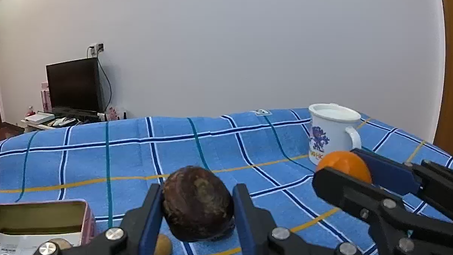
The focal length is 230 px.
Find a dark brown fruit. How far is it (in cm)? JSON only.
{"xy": [198, 203], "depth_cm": 10.4}
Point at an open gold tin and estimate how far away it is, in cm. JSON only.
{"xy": [17, 209], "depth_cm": 18.8}
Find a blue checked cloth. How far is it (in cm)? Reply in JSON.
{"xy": [129, 161], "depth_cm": 35.3}
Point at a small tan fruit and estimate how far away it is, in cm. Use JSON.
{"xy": [163, 246], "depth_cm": 19.3}
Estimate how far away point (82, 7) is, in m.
1.62
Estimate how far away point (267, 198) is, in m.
0.28
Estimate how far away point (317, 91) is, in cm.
113.2
